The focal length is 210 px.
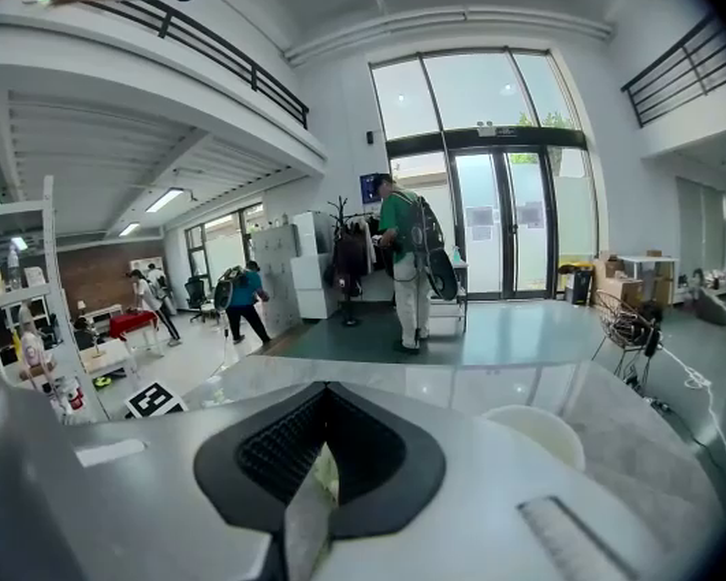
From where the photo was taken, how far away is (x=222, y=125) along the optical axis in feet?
4.093

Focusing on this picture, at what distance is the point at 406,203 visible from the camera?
1674mm

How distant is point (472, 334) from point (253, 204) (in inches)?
172.06

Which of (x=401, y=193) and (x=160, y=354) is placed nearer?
(x=401, y=193)

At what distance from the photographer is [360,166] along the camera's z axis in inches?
113.91

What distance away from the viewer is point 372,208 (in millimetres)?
2984

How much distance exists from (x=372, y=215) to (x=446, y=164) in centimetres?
142.7

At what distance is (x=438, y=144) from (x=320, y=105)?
6.800 feet

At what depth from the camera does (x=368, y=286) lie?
3.194 metres

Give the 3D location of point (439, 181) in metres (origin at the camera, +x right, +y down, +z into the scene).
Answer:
(1.214, -1.653, 2.921)

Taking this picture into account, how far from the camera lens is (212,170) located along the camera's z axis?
2.361 metres

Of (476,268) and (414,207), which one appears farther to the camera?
(476,268)

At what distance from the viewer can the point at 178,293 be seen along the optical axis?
434.7 cm

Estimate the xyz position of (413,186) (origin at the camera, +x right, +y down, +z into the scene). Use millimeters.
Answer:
(825, -1608, 3035)

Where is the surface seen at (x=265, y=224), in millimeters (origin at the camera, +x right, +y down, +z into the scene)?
(-1635, -1127, 3174)

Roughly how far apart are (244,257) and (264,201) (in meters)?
1.362

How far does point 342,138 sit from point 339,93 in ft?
2.965

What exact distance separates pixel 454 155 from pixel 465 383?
135.42 inches

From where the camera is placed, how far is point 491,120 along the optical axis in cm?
244.0

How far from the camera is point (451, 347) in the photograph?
2.011m

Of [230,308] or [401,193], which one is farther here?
[230,308]
